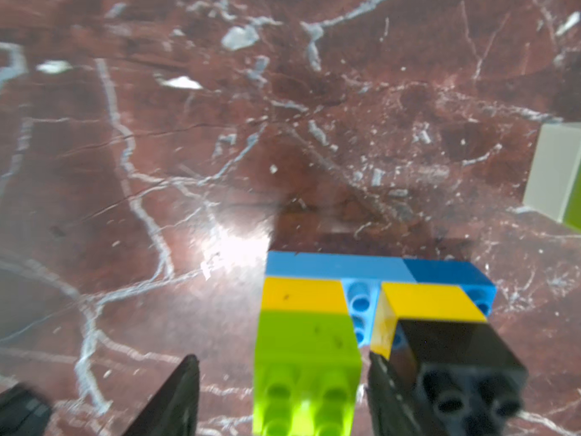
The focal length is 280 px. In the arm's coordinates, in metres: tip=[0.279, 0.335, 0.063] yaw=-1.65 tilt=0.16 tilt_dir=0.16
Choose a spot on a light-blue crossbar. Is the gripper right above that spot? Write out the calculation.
Light-blue crossbar: pixel (340, 267)
Where the gripper would land: (285, 368)
Gap right in the picture ≈ 0.023 m
Gap up in the picture ≈ 0.015 m
Picture right, in the arm's axes = (cos(yaw), sin(yaw)) = (cos(-1.65), sin(-1.65)) = (-0.079, -0.997)
Picture up, in the arm's axes = (-sin(yaw), cos(yaw)) = (0.997, -0.079)
Move = gap right * picture right + gap up * picture up = 0.023 * (-0.079, -0.997) + 0.015 * (0.997, -0.079) = (0.013, -0.024) m
Goal = tip + move = (0.279, 0.335) + (0.013, -0.024) = (0.292, 0.311) m
Length of the move = sqrt(0.013^2 + (-0.024)^2) = 0.027 m
Lined up (within 0.02 m)? 0.027 >= 0.02, so no
